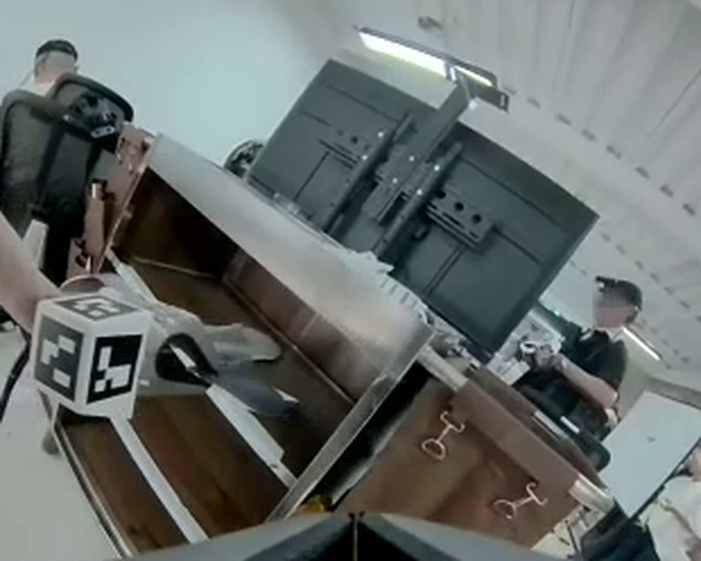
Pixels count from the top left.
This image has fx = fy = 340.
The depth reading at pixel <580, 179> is one hundred fifteen inches.
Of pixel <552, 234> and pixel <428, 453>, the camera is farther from pixel <552, 234>.
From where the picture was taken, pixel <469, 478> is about fourteen inches away.
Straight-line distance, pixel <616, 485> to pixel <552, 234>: eighty-seven inches.
